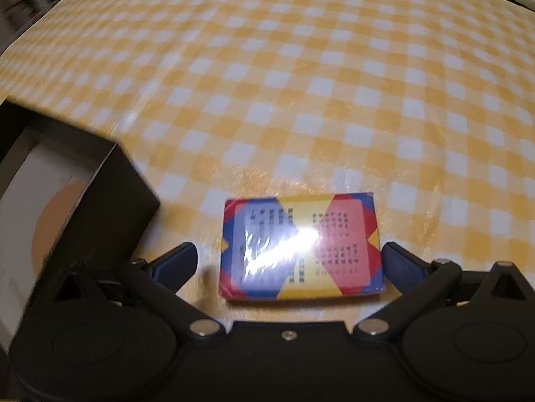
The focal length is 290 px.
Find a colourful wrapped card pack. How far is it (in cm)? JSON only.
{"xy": [300, 247], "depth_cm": 12.8}
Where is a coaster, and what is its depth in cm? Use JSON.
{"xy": [54, 218], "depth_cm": 16.4}
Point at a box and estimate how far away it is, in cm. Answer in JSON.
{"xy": [104, 191], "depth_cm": 12.8}
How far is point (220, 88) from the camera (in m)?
0.23
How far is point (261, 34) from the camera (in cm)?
26.6
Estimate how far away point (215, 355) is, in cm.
4.7
